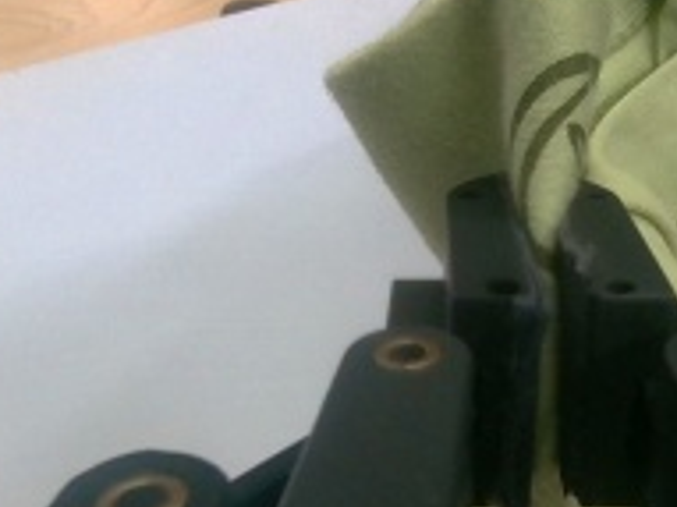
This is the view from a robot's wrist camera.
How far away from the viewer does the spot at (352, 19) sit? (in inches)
16.2 inches
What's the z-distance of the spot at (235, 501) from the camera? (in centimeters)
6.8 centimeters
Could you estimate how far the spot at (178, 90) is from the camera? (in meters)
0.338 meters
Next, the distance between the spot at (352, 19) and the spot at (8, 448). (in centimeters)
27.9 centimeters
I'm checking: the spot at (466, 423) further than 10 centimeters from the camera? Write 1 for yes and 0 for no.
0
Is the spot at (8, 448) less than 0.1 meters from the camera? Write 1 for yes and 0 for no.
0
